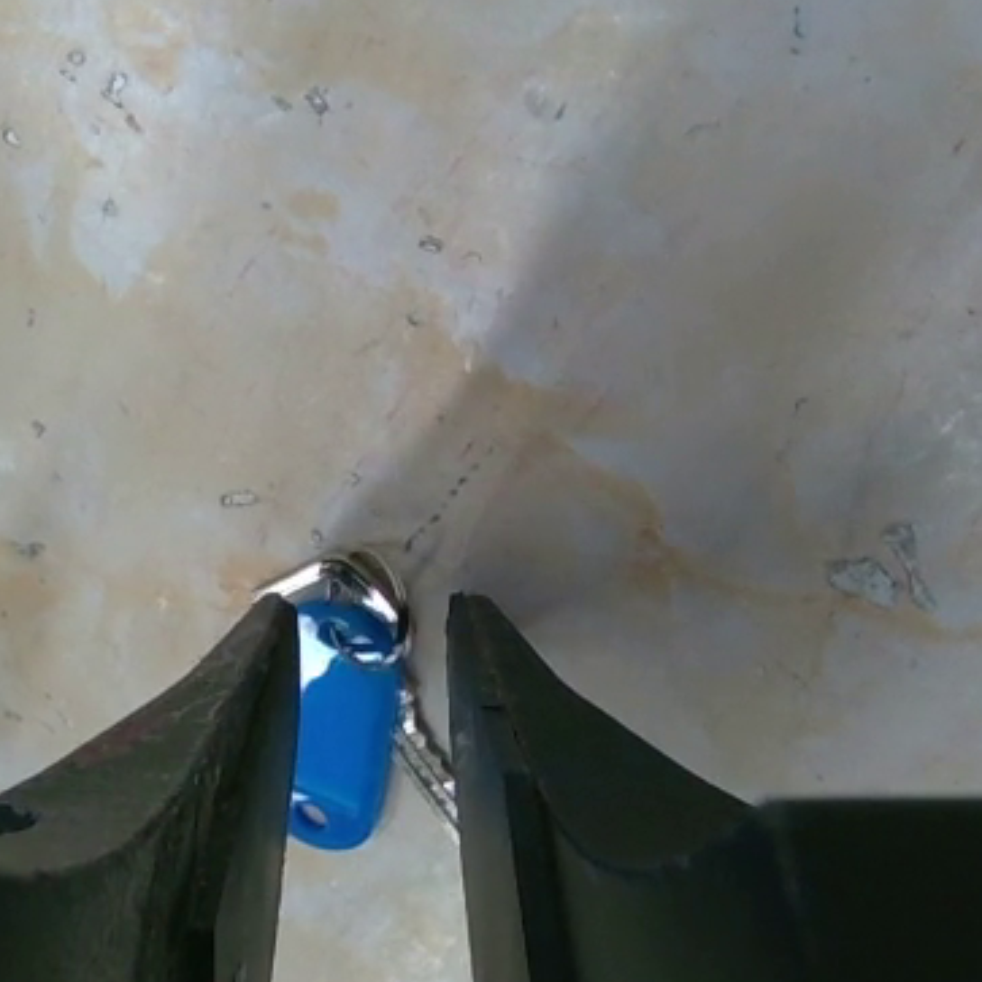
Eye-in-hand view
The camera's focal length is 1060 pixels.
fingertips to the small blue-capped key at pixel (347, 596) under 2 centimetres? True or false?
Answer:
True.
